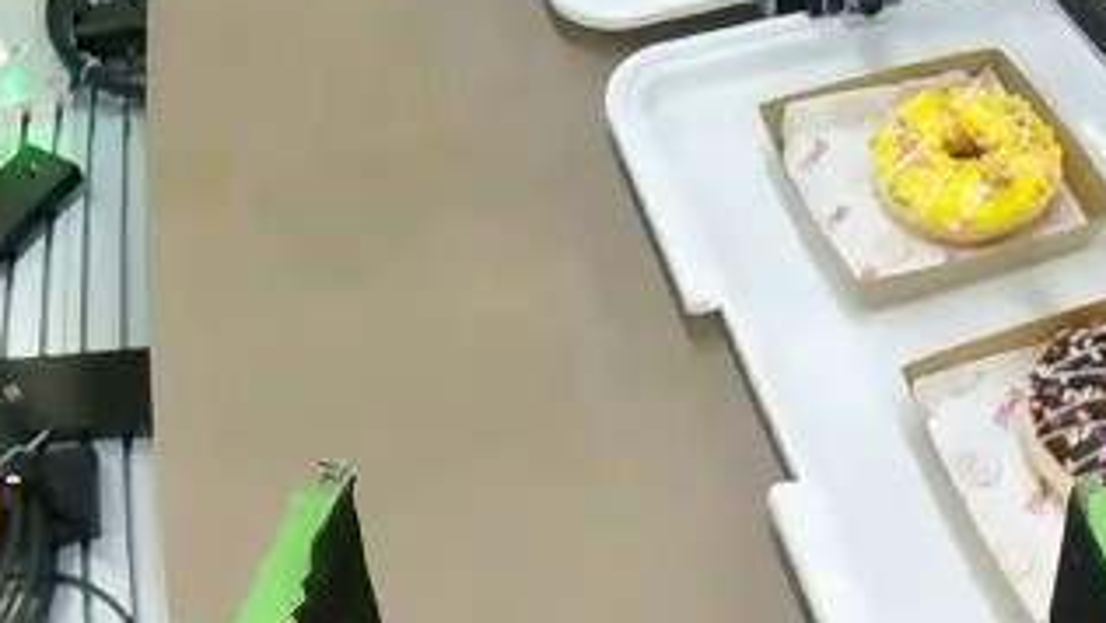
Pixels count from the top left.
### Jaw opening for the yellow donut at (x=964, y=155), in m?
About 0.093 meters across.

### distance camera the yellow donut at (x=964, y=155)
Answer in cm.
The camera is 64.0 centimeters from the yellow donut at (x=964, y=155).

